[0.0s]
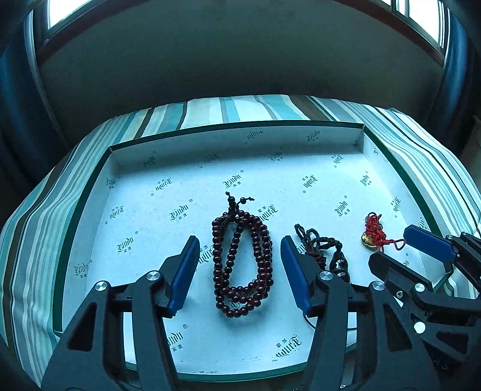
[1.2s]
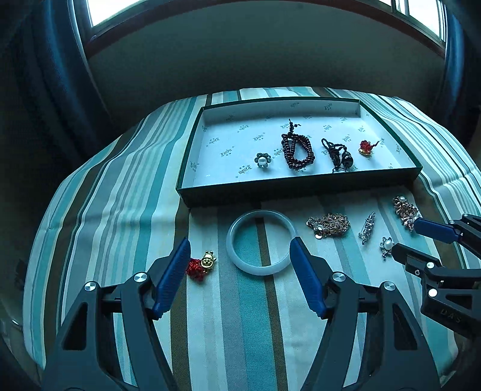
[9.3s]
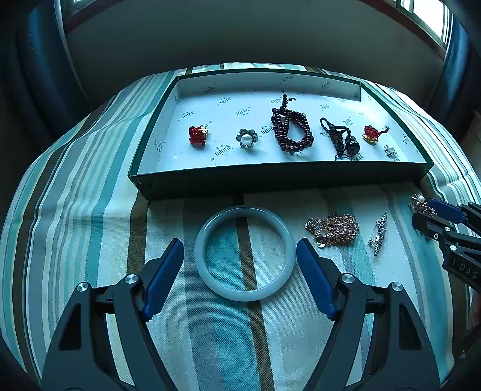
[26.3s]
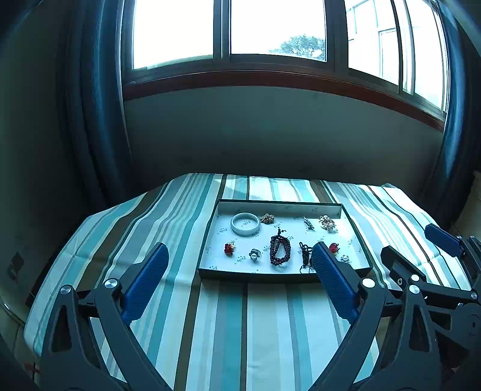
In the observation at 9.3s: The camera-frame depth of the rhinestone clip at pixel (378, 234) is 0.119 metres.
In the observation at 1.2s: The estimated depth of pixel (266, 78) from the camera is 0.666 metres.
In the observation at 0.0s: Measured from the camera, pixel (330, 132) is 0.201 metres away.
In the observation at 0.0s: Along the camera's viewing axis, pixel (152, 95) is 0.527 metres out.
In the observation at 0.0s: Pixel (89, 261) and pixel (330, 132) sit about 0.302 metres from each other.
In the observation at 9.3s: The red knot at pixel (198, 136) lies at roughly 0.181 metres from the camera.
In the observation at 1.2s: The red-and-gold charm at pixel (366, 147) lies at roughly 0.227 metres from the camera.
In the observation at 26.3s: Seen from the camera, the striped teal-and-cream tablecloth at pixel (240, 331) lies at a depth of 0.227 metres.
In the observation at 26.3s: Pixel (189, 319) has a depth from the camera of 0.240 metres.
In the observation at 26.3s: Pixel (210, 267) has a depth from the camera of 0.332 metres.
